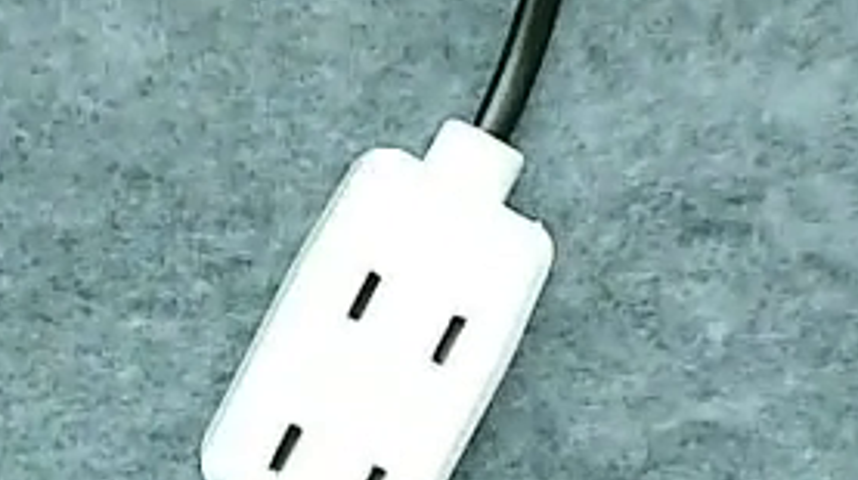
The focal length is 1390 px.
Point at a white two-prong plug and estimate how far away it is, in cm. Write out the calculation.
Position in the image: (373, 366)
Edge pixels: (239, 373), (460, 455)
Span in pixels = sqrt((460 - 239)**2 + (455 - 373)**2) = 236 px
Actual span ~ 2.8 cm
Depth = focal length * actual span / span in pixels = 1390 * 2.8 / 236 = 16.5 cm
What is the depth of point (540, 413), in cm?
19.5
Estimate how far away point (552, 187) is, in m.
0.187
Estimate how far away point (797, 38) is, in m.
0.183
